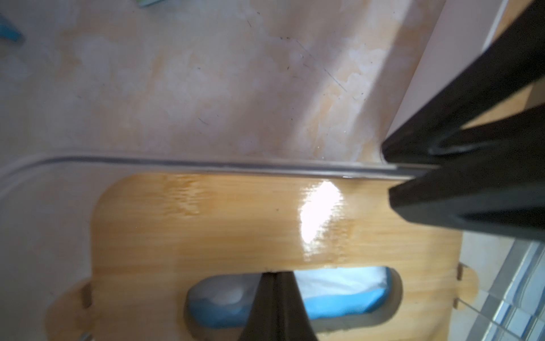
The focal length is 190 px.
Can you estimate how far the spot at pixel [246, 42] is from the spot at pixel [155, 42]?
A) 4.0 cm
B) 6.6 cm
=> B) 6.6 cm
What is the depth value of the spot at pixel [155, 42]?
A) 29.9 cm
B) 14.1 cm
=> B) 14.1 cm
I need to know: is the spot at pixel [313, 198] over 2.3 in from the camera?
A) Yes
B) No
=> A) Yes
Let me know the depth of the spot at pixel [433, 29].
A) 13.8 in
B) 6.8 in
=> B) 6.8 in
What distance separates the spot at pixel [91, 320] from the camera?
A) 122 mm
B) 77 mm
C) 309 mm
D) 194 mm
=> B) 77 mm
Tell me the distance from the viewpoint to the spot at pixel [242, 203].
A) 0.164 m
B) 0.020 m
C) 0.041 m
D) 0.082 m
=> D) 0.082 m
